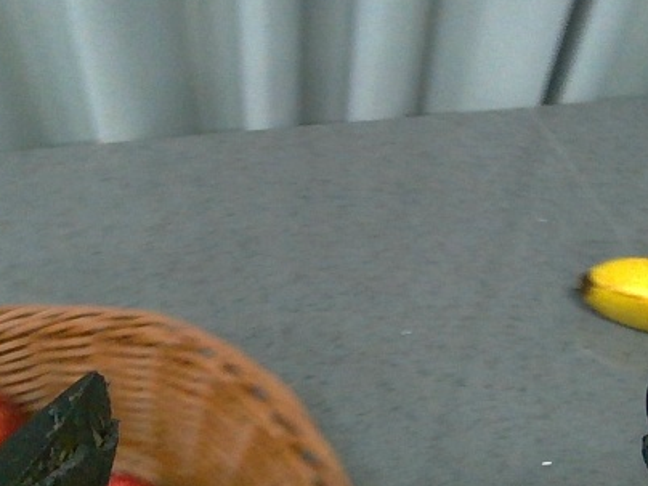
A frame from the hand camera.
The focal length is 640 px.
The surface at column 422, row 337 from the surface at column 302, row 234, distance in cm? Answer: Roughly 10.5 centimetres in a straight line.
Of the surface at column 137, row 220 and the surface at column 555, row 61, which one is farther from the camera? Answer: The surface at column 555, row 61 is the farther one.
Order the surface at column 616, row 132 and the surface at column 133, row 270 by distance to the camera: which is closest? Answer: The surface at column 133, row 270 is closer.
